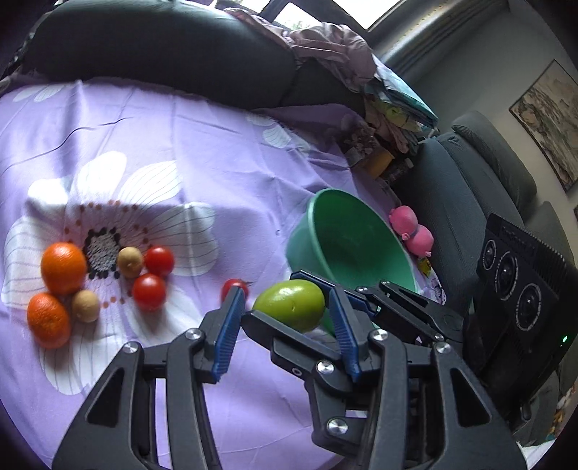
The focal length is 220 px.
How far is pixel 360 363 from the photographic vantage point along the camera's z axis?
0.230ft

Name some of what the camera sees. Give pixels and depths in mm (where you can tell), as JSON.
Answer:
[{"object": "green bowl", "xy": [354, 239], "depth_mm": 362}, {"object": "green fruit", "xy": [289, 304], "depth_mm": 120}, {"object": "pink toy", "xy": [412, 231], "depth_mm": 591}, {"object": "dark cushion", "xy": [163, 43]}]

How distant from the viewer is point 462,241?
0.62 meters

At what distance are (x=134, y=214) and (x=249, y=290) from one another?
0.14 m

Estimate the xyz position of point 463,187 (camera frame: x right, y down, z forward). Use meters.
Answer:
(0.709, -0.200, 0.687)

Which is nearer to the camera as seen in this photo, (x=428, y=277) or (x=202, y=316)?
(x=202, y=316)

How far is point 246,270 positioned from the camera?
0.23 meters

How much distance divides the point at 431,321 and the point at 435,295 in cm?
65.3

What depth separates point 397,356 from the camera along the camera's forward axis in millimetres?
68

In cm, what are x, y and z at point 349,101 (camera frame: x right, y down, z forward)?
(18.6, -42.1, 58.3)

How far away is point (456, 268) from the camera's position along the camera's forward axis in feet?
1.99

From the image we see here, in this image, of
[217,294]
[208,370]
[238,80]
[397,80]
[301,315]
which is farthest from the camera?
[397,80]

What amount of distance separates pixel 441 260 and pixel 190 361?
82.2 cm

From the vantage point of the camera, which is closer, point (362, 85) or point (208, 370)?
point (208, 370)

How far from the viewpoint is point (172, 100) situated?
32.6cm

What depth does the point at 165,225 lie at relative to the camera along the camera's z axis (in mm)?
194

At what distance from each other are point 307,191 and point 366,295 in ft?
0.86

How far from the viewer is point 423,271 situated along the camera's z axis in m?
0.63
